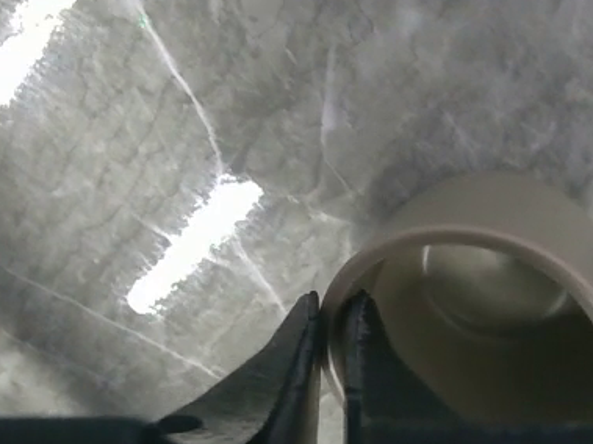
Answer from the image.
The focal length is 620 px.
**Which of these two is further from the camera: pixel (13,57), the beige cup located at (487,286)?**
The beige cup located at (487,286).

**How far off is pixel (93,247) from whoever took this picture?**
17.8 cm.

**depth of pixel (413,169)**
16.5 cm.

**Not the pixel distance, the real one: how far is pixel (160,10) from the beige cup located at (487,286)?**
11.5 cm.

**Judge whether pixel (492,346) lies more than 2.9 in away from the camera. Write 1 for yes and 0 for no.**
1

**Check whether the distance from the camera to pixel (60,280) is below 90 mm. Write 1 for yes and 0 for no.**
0

